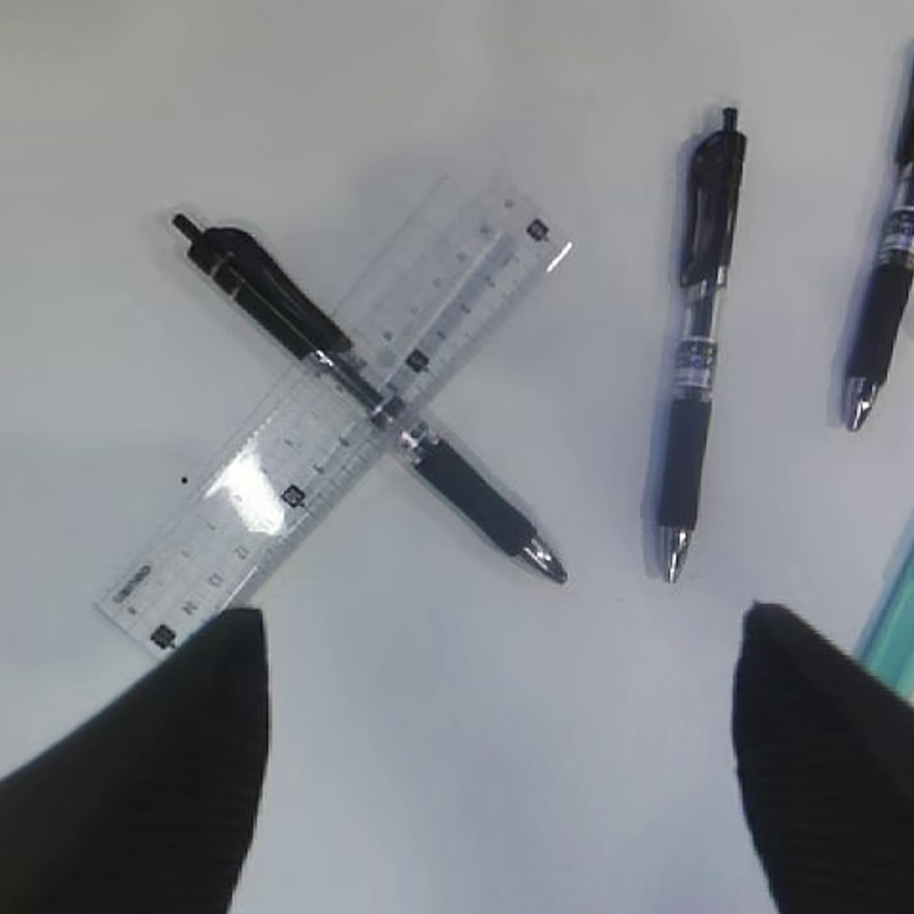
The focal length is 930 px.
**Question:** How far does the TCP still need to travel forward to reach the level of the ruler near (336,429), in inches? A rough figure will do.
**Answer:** 6 inches.

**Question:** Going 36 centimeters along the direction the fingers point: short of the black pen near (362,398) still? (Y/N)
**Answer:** N.

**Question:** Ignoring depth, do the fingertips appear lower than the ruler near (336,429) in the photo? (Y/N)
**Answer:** Y.

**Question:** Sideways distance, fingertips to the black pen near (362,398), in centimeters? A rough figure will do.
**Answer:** Left 4 centimeters.

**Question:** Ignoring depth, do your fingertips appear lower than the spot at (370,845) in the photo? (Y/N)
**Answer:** N.

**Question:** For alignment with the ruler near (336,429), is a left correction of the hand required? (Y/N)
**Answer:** Y.

